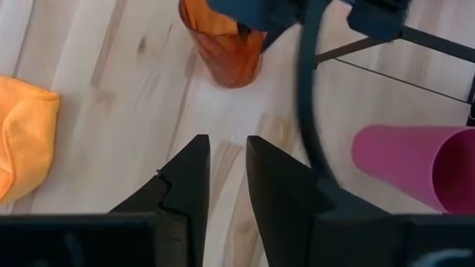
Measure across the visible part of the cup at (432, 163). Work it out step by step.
Real size ≈ 6.8 cm
Edges: (431, 206), (433, 126)
Size in pixels = √((433 - 431)² + (206 - 126)²) = 80 px
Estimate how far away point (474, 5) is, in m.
0.447
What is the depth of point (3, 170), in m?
0.356
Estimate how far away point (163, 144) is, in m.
0.413
